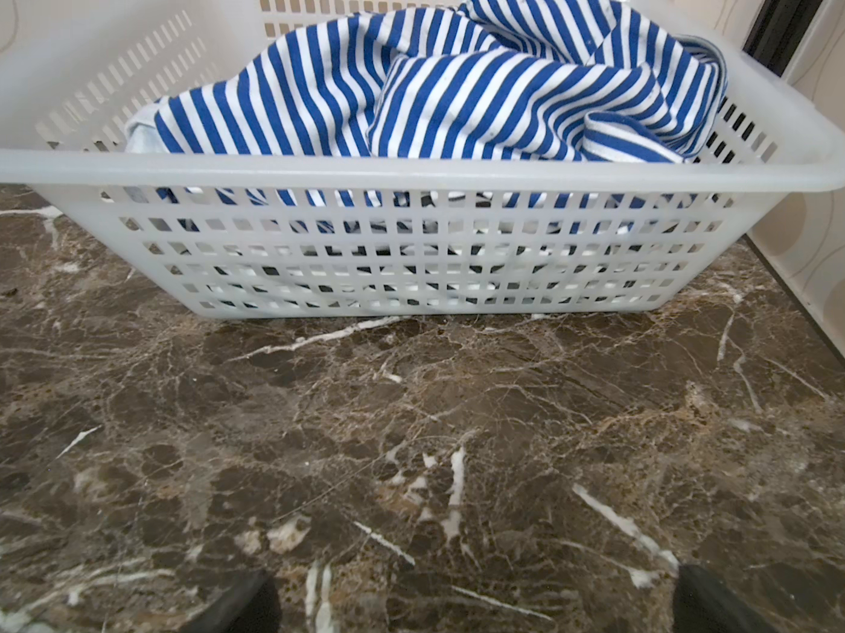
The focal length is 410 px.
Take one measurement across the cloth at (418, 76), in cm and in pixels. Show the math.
Actual size: about 23.7 cm
Endpoints: (239, 74), (726, 82)
Size in pixels = sqrt((726 - 239)^2 + (82 - 74)^2) = 487 px
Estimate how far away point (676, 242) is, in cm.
18.9
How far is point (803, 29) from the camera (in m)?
0.332
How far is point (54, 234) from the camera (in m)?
0.265
